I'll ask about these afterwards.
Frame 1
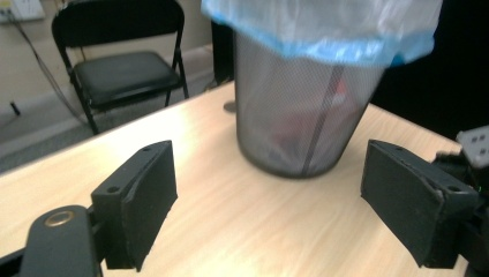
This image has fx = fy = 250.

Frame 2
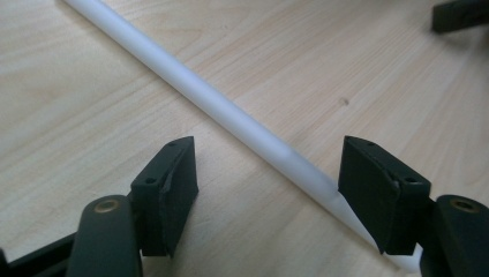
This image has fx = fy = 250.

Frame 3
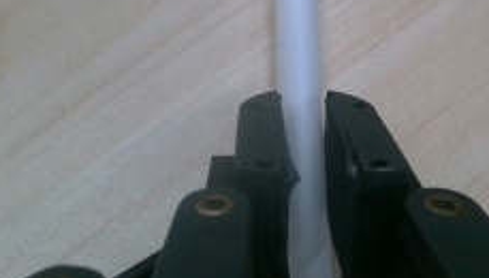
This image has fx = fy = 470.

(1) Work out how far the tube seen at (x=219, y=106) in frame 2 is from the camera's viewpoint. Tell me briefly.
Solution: Maybe 12.2 centimeters.
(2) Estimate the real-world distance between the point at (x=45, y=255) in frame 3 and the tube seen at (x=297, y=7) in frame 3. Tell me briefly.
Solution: ~8.6 centimeters
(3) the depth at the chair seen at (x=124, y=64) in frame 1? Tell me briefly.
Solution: I'd say 116.4 centimeters.
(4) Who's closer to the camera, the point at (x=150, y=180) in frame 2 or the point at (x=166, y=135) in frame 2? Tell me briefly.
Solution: The nearer one is the point at (x=150, y=180) in frame 2.
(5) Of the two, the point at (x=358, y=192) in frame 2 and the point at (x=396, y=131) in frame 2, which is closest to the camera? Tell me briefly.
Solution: the point at (x=358, y=192) in frame 2
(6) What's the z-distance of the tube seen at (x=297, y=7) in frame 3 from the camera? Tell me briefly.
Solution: It's about 12.3 centimeters away.
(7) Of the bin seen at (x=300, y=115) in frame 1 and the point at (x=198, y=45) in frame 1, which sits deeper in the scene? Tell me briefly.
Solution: It would be the point at (x=198, y=45) in frame 1.
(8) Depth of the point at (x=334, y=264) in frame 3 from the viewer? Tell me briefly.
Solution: It's about 9.3 centimeters away.
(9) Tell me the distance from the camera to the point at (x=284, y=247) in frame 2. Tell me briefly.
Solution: Roughly 10.5 centimeters from the viewpoint.
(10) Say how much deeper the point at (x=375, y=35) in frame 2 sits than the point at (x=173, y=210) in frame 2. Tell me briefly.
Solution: That's about 11.4 centimeters.
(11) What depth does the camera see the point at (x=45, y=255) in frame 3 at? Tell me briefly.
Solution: Around 10.4 centimeters.
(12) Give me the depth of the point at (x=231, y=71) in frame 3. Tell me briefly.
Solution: Its depth is about 12.3 centimeters.
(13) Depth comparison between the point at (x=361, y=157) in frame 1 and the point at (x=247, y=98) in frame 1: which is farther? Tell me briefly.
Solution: The more distant is the point at (x=361, y=157) in frame 1.
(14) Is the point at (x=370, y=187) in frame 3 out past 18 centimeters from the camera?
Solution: no
